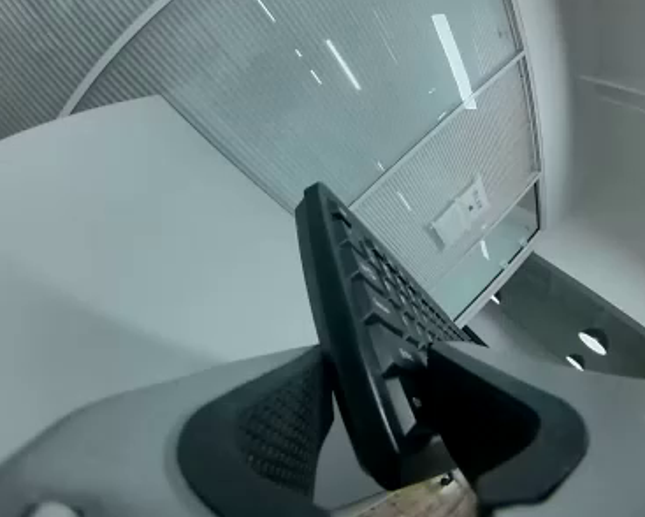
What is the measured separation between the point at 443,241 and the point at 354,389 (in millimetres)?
1575

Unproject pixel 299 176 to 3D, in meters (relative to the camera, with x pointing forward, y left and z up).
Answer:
(0.980, 0.093, 0.305)

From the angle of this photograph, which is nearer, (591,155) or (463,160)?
(463,160)

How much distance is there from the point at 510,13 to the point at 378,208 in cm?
117.2

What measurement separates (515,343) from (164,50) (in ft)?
14.752

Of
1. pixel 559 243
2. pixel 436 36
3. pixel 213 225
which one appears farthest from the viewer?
pixel 559 243

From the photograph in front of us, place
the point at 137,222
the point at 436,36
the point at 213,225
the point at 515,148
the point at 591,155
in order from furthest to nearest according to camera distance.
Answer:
1. the point at 591,155
2. the point at 515,148
3. the point at 436,36
4. the point at 213,225
5. the point at 137,222

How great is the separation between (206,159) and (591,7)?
2.286 meters

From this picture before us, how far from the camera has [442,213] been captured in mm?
1347

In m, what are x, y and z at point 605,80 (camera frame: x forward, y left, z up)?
(0.912, -1.922, 1.211)

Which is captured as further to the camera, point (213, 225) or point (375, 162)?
point (375, 162)

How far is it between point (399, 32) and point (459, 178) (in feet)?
2.630

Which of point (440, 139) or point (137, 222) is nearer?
point (137, 222)

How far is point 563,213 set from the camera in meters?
1.921

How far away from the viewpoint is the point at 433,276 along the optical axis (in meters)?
1.671

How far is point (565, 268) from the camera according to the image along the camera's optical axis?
190.0 centimetres

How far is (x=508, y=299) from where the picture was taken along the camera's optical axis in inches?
132.82

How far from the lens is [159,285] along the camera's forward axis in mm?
274

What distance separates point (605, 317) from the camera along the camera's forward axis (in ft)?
6.793

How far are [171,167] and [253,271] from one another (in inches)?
9.93

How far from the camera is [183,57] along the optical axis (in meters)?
0.627

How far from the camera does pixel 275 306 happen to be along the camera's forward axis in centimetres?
43.2

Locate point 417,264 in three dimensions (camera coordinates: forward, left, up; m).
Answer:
(1.531, -0.565, -0.047)
